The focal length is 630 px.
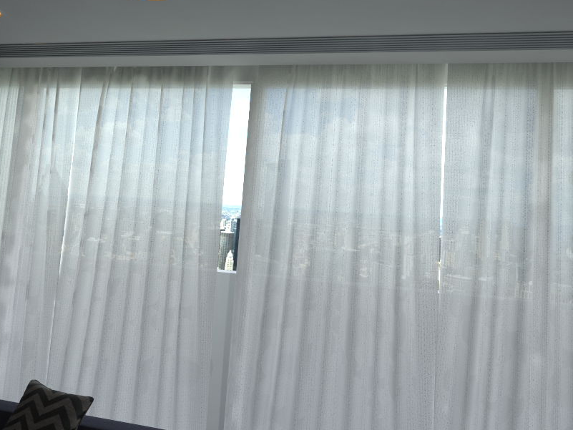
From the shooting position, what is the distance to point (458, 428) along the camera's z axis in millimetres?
3395

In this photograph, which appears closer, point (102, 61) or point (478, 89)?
point (478, 89)

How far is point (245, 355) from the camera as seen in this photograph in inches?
148

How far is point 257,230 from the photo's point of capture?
148 inches

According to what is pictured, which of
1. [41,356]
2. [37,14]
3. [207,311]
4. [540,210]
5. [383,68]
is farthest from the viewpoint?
[41,356]

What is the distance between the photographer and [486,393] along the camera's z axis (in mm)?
3380

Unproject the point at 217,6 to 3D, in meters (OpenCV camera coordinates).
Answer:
(-0.31, -0.95, 2.79)

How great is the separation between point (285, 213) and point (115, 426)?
57.2 inches

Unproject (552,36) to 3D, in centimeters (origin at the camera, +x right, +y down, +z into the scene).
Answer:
(123, -82, 290)

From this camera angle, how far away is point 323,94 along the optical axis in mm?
3659

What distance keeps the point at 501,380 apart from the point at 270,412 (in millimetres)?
1260

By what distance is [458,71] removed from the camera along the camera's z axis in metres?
3.50

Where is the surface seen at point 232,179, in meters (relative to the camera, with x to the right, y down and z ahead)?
(-0.34, -0.23, 3.98)

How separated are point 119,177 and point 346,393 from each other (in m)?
1.96

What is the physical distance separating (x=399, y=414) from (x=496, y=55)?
1950mm

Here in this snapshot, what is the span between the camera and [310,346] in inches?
143

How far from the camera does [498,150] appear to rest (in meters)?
3.45

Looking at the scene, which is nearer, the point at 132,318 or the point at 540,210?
the point at 540,210

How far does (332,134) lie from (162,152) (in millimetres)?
1099

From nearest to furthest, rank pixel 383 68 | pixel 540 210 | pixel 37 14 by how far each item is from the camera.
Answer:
pixel 37 14, pixel 540 210, pixel 383 68

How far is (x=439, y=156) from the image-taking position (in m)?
3.51

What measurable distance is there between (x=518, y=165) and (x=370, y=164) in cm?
79
